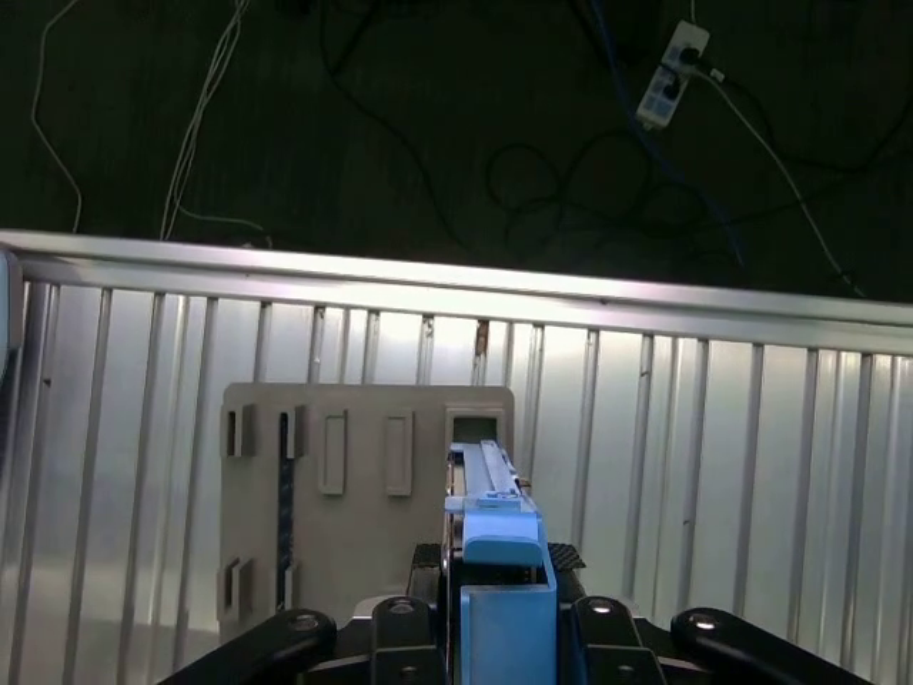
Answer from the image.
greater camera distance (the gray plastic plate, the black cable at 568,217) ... The black cable.
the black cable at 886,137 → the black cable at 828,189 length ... 0.177 m.
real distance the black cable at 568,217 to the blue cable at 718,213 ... 0.333 m.
